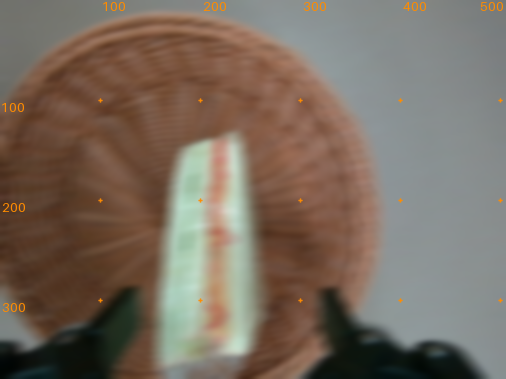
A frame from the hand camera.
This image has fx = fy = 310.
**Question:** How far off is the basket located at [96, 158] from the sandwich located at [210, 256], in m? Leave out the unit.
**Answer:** 0.154

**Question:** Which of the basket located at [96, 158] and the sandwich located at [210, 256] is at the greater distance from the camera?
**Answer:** basket

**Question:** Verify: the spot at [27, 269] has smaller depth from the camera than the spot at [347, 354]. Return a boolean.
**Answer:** False

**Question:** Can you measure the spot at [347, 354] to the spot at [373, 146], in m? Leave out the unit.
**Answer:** 0.200

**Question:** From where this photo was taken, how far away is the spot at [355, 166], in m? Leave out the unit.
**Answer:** 0.206

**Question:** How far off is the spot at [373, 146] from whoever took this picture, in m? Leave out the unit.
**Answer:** 0.259

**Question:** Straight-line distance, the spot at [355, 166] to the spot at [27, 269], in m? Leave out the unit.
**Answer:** 0.267

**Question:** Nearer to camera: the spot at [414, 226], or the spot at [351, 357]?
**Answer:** spot at [351, 357]

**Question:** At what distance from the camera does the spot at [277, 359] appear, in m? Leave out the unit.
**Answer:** 0.241

